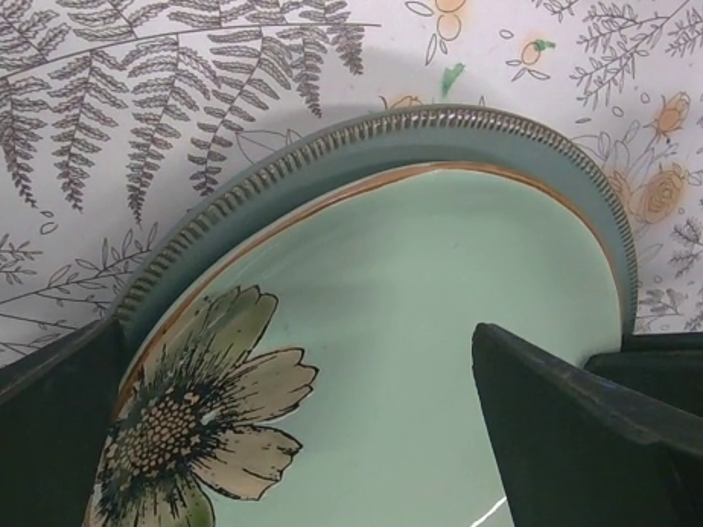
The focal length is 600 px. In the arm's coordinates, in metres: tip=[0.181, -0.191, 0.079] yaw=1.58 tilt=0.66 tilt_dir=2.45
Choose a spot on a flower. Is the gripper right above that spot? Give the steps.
Flower: at (186, 433)
Spot straight below the gripper: (264, 303)
Gap right in the image ≈ -0.023 m
Gap up in the image ≈ -0.039 m
Image right, in the arm's axes = (cos(yaw), sin(yaw)) = (cos(1.58), sin(1.58)) = (-0.009, 1.000)
Image up, in the arm's axes = (-sin(yaw), cos(yaw)) = (-1.000, -0.009)
Move = gap right * image right + gap up * image up = -0.023 * (-0.009, 1.000) + (-0.039) * (-1.000, -0.009) = (0.039, -0.023) m
Target = tip + move = (0.181, -0.191) + (0.039, -0.023) = (0.220, -0.214) m
Distance to move = sqrt(0.039^2 + (-0.023)^2) = 0.045 m
Lined up (within 0.02 m)? 0.045 >= 0.02, so no
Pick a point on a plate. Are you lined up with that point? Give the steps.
Plate: at (299, 472)
Spot straight below the gripper: (264, 303)
Gap right in the image ≈ 0.016 m
Gap up in the image ≈ -0.073 m
Image right, in the arm's axes = (cos(yaw), sin(yaw)) = (cos(1.58), sin(1.58)) = (-0.009, 1.000)
Image up, in the arm's axes = (-sin(yaw), cos(yaw)) = (-1.000, -0.009)
Move = gap right * image right + gap up * image up = 0.016 * (-0.009, 1.000) + (-0.073) * (-1.000, -0.009) = (0.073, 0.017) m
Target = tip + move = (0.181, -0.191) + (0.073, 0.017) = (0.254, -0.174) m
Distance to move = sqrt(0.073^2 + 0.017^2) = 0.075 m
Lined up (within 0.02 m)? 0.075 >= 0.02, so no
